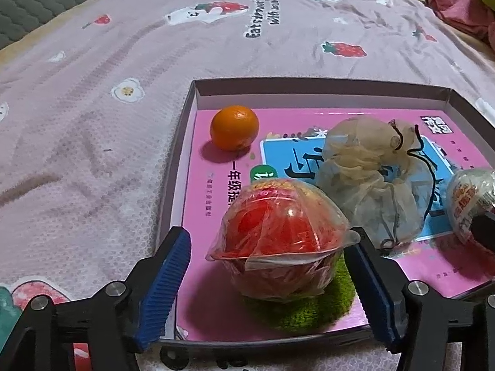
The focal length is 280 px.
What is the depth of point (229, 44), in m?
0.39
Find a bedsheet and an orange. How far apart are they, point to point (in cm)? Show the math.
Bedsheet: at (35, 168), depth ≈ 18.4 cm
Orange: at (234, 127), depth ≈ 20.8 cm
Difference in the image plane ≈ 17.9 cm
Depth difference = 20.8 - 18.4 = 2.4 cm
Total distance = √(difference in the image plane² + depth difference²) = √(17.9² + 2.4²) = 18.1 cm
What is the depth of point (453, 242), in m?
0.16
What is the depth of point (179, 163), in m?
0.19
